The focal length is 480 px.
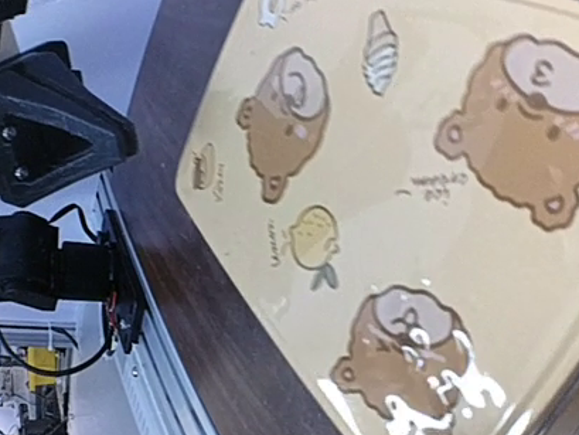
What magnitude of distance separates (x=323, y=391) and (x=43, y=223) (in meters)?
0.417

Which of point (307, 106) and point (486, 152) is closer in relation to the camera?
point (486, 152)

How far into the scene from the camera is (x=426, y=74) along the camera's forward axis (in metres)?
0.108

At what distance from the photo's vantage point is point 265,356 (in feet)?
0.817

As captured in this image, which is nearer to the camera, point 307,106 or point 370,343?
point 370,343

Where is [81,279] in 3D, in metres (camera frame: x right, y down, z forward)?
(-0.216, 0.062, 0.463)

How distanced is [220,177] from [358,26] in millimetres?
85

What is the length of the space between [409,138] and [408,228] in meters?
0.022

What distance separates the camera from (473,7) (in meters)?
0.097

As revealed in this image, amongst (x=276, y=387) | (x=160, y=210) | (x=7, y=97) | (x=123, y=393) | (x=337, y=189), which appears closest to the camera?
(x=337, y=189)

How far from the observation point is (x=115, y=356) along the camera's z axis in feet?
1.641

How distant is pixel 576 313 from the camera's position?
0.071 m

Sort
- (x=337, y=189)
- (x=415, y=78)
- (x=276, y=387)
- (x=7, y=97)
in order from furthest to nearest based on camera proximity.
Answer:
(x=276, y=387) → (x=7, y=97) → (x=337, y=189) → (x=415, y=78)

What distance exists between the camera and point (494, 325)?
85mm

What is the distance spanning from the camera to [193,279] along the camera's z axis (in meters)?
0.339

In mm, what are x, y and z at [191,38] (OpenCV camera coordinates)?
(-91, -161, 411)

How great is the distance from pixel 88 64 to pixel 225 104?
1.561ft

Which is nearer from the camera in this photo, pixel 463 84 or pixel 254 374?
pixel 463 84

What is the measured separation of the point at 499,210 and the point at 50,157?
202 millimetres

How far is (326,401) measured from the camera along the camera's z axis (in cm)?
12.1

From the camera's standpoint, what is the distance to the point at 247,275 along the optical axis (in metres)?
0.161

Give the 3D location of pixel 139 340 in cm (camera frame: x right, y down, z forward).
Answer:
(-14.6, 11.6, 43.7)

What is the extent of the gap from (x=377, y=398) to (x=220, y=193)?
107mm
